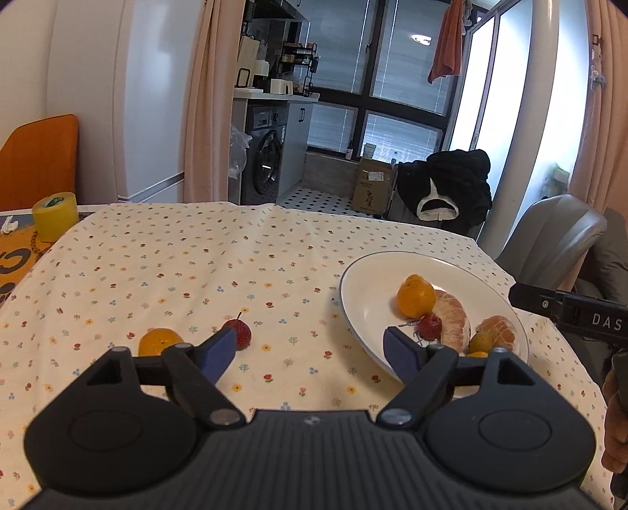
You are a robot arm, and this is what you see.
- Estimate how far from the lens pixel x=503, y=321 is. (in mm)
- about 247 millimeters
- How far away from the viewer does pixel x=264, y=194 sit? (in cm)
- about 193.0 centimeters
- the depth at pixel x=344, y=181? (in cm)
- about 269.5 centimeters
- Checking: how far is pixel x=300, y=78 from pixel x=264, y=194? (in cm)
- about 135.0 centimeters
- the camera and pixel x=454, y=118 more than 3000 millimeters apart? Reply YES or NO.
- NO
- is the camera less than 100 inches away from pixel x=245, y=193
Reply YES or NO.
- YES
